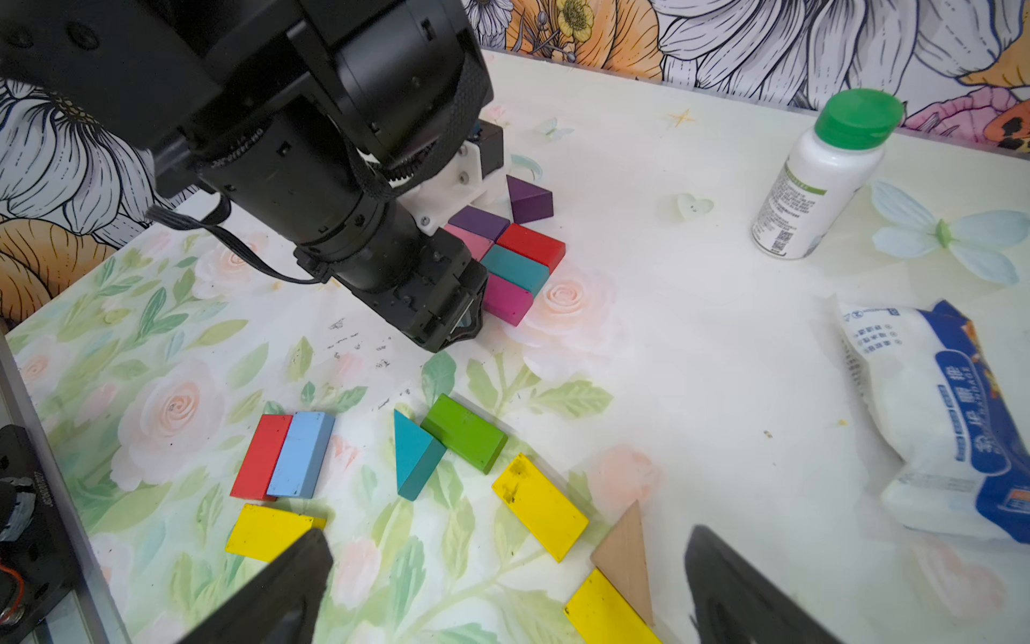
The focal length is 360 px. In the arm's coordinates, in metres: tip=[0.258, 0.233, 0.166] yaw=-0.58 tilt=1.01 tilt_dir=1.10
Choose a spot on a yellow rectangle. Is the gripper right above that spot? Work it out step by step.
Yellow rectangle: pixel (523, 488)
Spot straight below the gripper: (548, 557)
Offset right in the picture ≈ -0.014 m
Offset up in the picture ≈ 0.036 m
Picture right, in the arm's axes = (cos(yaw), sin(yaw)) = (cos(-0.58), sin(-0.58)) = (0.836, -0.548)
Picture up, in the arm's axes = (-sin(yaw), cos(yaw)) = (0.548, 0.836)
Move = offset right * picture right + offset up * picture up = -0.014 * (0.836, -0.548) + 0.036 * (0.548, 0.836) = (0.008, 0.038) m
New position = tip + move = (0.258, 0.233) + (0.008, 0.038) = (0.266, 0.271) m
Distance to move = sqrt(0.008^2 + 0.038^2) = 0.039 m
Lined up (within 0.02 m)? 0.039 >= 0.02, so no
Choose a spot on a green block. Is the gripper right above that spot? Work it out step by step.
Green block: pixel (466, 434)
Spot straight below the gripper: (548, 557)
Offset right in the picture ≈ -0.055 m
Offset up in the picture ≈ 0.071 m
Picture right, in the arm's axes = (cos(yaw), sin(yaw)) = (cos(-0.58), sin(-0.58)) = (0.836, -0.548)
Picture up, in the arm's axes = (-sin(yaw), cos(yaw)) = (0.548, 0.836)
Move = offset right * picture right + offset up * picture up = -0.055 * (0.836, -0.548) + 0.071 * (0.548, 0.836) = (-0.007, 0.089) m
New position = tip + move = (0.258, 0.233) + (-0.007, 0.089) = (0.251, 0.322) m
Distance to move = sqrt((-0.007)^2 + 0.089^2) = 0.089 m
Lined up (within 0.02 m)? 0.089 >= 0.02, so no
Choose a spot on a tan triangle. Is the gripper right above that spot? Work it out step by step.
Tan triangle: pixel (620, 560)
Spot straight below the gripper: (548, 557)
Offset right in the picture ≈ 0.040 m
Offset up in the picture ≈ -0.001 m
Picture right, in the arm's axes = (cos(yaw), sin(yaw)) = (cos(-0.58), sin(-0.58)) = (0.836, -0.548)
Picture up, in the arm's axes = (-sin(yaw), cos(yaw)) = (0.548, 0.836)
Move = offset right * picture right + offset up * picture up = 0.040 * (0.836, -0.548) + (-0.001) * (0.548, 0.836) = (0.033, -0.023) m
New position = tip + move = (0.258, 0.233) + (0.033, -0.023) = (0.291, 0.210) m
Distance to move = sqrt(0.033^2 + (-0.023)^2) = 0.040 m
Lined up (within 0.02 m)? 0.040 >= 0.02, so no
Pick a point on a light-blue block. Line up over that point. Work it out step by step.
Light-blue block: pixel (295, 477)
Spot straight below the gripper: (548, 557)
Offset right in the picture ≈ -0.182 m
Offset up in the picture ≈ 0.047 m
Picture right, in the arm's axes = (cos(yaw), sin(yaw)) = (cos(-0.58), sin(-0.58)) = (0.836, -0.548)
Picture up, in the arm's axes = (-sin(yaw), cos(yaw)) = (0.548, 0.836)
Move = offset right * picture right + offset up * picture up = -0.182 * (0.836, -0.548) + 0.047 * (0.548, 0.836) = (-0.126, 0.139) m
New position = tip + move = (0.258, 0.233) + (-0.126, 0.139) = (0.132, 0.372) m
Distance to move = sqrt((-0.126)^2 + 0.139^2) = 0.188 m
Already lined up (within 0.02 m)? 0.188 >= 0.02, so no
